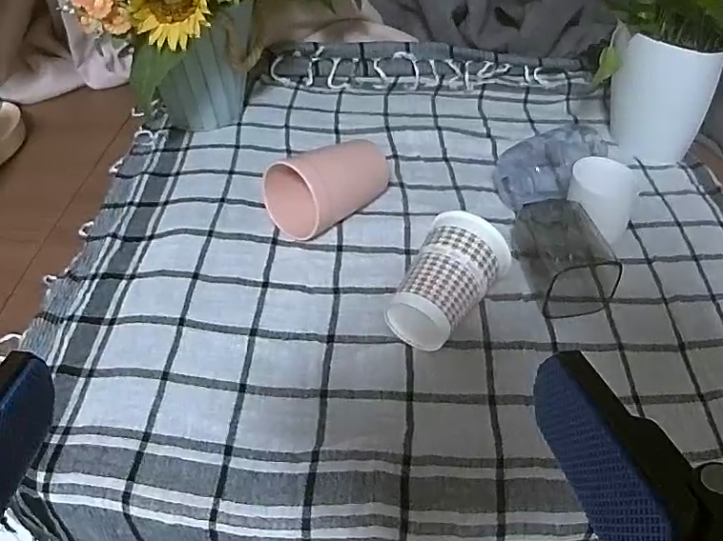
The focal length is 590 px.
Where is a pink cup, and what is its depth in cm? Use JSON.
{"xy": [313, 190], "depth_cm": 48.3}
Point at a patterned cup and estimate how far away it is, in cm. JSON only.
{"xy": [462, 258], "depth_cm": 41.0}
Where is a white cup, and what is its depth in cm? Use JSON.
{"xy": [605, 185], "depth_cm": 47.1}
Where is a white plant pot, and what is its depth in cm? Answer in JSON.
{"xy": [663, 87], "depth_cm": 53.5}
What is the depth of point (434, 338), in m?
0.395
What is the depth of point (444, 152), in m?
0.632
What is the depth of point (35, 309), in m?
0.471
